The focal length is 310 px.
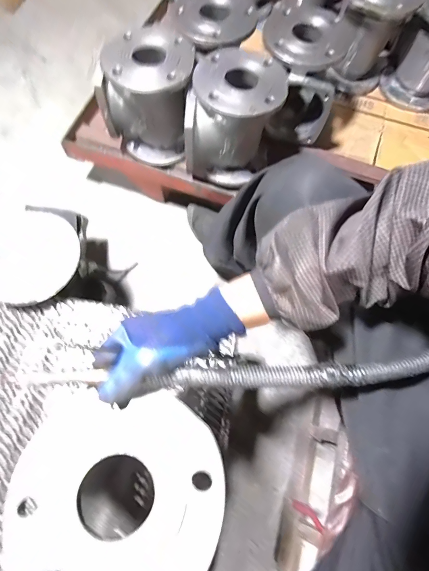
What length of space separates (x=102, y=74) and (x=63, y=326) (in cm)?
47.6

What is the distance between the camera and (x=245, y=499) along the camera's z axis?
0.61 meters

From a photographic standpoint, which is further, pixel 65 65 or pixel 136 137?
pixel 65 65

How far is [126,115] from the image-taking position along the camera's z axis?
2.173ft

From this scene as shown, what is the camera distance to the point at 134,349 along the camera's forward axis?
28.1 cm

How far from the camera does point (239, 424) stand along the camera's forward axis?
651mm

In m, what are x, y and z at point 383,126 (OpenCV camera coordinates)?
(0.453, -0.427, 0.837)

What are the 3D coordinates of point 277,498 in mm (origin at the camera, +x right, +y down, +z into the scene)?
(124, 418, 613)

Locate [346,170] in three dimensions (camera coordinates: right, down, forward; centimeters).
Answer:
(33.2, -29.1, 78.8)

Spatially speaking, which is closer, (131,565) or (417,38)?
(131,565)

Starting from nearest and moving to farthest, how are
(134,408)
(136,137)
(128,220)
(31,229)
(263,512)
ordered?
(134,408) → (31,229) → (263,512) → (136,137) → (128,220)

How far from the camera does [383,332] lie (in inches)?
12.92

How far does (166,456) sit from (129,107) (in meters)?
0.65

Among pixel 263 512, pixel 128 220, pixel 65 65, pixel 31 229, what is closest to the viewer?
pixel 31 229

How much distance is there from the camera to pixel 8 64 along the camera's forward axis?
1007 millimetres

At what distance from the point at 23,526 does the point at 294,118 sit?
969 mm

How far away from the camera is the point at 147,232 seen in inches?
32.73

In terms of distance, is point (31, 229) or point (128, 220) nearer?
point (31, 229)

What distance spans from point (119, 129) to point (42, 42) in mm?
684

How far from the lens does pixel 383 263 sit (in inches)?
10.65

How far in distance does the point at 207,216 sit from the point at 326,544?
657 millimetres

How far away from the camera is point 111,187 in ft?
2.86

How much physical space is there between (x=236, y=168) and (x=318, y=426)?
0.58 metres
